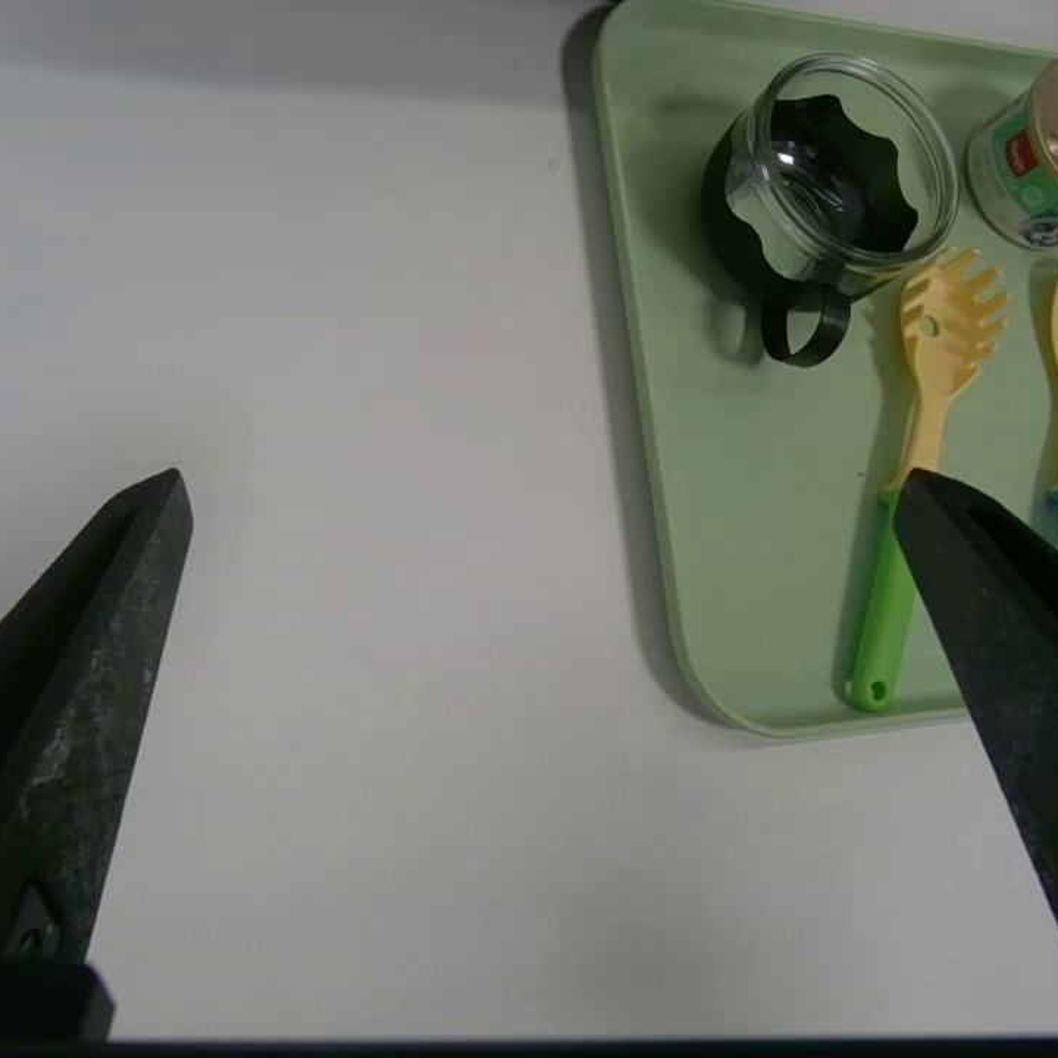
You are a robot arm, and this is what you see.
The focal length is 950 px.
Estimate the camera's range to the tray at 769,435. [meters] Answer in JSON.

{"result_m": 0.326}

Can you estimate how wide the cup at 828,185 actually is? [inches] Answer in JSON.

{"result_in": 3.4}

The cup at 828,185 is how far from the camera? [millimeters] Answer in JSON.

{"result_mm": 331}

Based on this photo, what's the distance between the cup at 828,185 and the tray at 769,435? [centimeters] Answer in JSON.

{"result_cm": 9.1}

